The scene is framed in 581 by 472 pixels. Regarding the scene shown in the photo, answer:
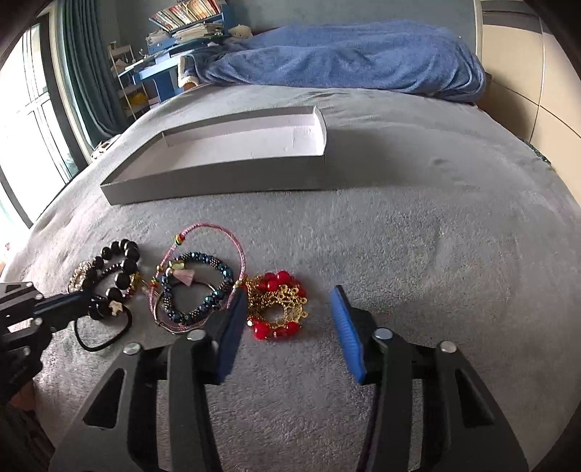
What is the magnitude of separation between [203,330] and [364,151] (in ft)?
0.914

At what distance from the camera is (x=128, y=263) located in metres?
0.153

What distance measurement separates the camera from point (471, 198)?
18.8cm

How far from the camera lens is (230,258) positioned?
0.549 feet

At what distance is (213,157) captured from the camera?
0.293 m

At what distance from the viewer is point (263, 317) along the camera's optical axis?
13.2 cm

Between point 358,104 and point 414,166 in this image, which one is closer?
point 414,166

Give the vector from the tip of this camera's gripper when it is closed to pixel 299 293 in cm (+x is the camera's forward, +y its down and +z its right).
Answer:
(0.6, -0.2, 0.6)

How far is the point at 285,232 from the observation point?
0.592 ft

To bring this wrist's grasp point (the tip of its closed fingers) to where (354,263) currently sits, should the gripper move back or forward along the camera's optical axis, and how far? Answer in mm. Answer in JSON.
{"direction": "forward", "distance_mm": 23}

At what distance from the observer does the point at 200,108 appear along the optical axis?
1.905 feet

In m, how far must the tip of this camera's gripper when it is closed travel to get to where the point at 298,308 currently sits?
0.008

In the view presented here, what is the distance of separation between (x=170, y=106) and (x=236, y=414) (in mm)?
885

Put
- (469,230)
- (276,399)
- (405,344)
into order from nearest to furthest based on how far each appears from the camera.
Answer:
(405,344), (276,399), (469,230)

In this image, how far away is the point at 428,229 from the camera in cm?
16.6

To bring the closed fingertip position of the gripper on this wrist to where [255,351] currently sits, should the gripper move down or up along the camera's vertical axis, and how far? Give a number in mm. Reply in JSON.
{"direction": "down", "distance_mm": 29}

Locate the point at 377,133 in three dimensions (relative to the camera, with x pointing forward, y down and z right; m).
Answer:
(0.317, -0.172, 0.148)

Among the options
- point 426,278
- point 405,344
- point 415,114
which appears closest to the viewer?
point 405,344

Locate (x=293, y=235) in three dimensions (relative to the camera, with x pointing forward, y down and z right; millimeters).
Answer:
(177, -2, 5)

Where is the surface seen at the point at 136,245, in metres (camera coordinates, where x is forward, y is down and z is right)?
(0.179, 0.007, -0.145)

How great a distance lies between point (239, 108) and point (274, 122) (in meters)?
0.240

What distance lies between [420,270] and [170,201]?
256 mm

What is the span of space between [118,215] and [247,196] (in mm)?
182

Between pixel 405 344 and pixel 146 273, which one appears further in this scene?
pixel 146 273

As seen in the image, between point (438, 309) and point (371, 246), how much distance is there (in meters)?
0.069

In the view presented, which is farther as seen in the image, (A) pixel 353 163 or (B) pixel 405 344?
(A) pixel 353 163

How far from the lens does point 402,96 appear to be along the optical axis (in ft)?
1.813
